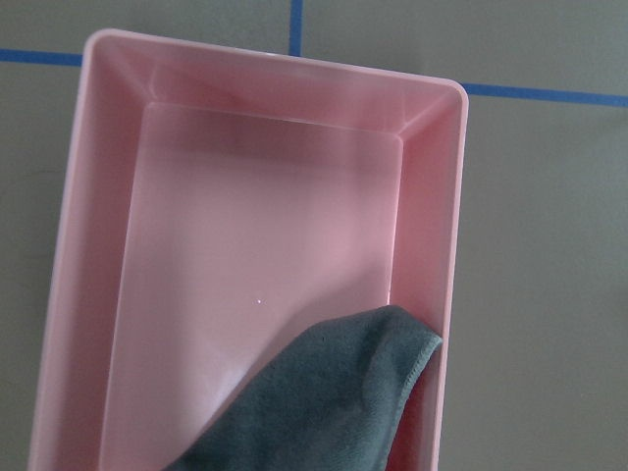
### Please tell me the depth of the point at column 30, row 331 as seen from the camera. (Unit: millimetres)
360

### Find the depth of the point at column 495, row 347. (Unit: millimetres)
407

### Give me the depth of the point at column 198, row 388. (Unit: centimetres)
37.1

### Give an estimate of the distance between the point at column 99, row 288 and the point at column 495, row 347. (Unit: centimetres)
33.2

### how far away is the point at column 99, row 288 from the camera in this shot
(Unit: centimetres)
32.5

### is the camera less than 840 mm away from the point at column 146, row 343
yes

